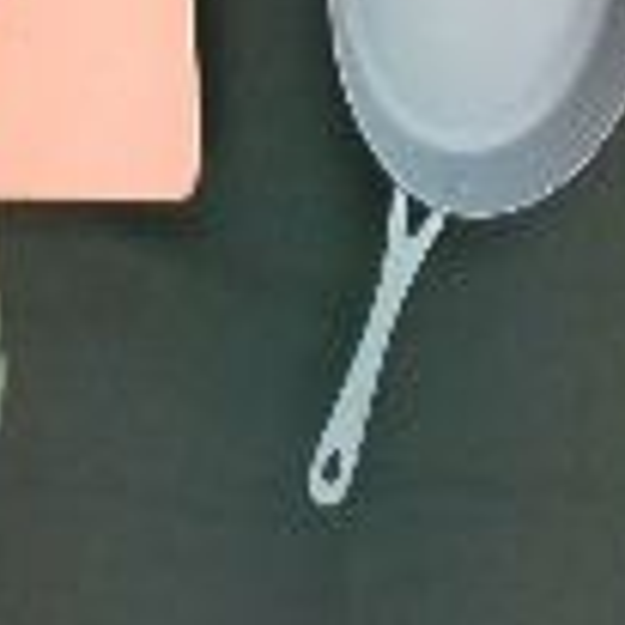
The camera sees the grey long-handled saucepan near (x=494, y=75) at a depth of two hundred eighty-one millimetres.
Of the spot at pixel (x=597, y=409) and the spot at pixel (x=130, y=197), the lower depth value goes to the spot at pixel (x=130, y=197).
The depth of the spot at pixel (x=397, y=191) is two hundred sixty-two millimetres.
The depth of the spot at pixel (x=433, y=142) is two hundred eighty-seven millimetres.
